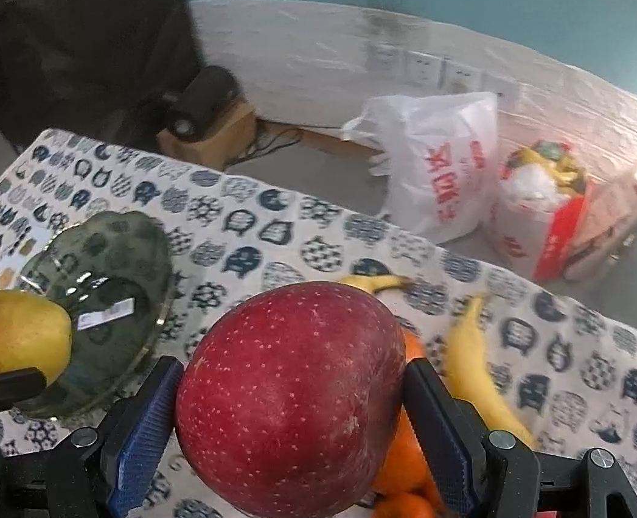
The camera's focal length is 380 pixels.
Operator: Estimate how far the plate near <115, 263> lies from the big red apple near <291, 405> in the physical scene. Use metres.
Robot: About 0.400 metres.
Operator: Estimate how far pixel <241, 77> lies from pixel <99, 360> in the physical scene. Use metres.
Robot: About 0.882 metres.
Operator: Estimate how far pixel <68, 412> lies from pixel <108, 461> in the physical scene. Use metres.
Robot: About 0.315 metres.
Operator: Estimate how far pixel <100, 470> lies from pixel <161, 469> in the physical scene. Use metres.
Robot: About 0.240 metres.
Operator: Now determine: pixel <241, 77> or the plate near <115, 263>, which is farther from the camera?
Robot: Pixel <241, 77>.
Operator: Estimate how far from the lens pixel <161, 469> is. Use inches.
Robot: About 9.8 inches.
